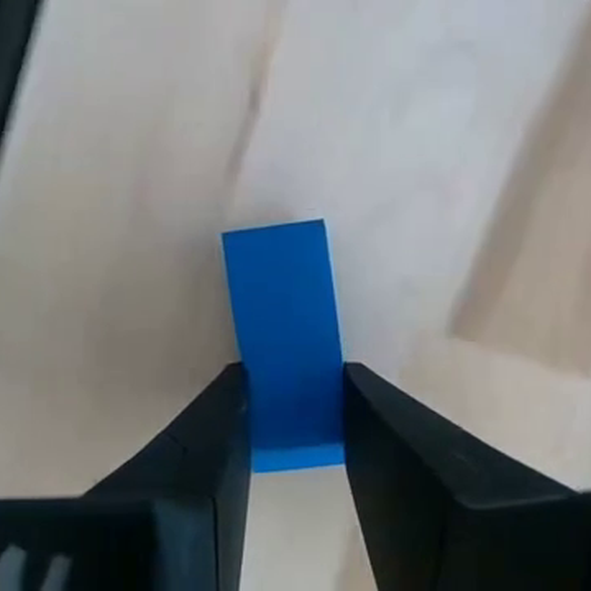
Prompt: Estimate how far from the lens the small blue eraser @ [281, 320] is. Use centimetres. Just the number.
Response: 9.5

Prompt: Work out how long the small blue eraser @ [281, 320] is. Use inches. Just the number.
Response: 1.7

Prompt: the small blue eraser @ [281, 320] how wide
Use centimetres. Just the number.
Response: 1.9

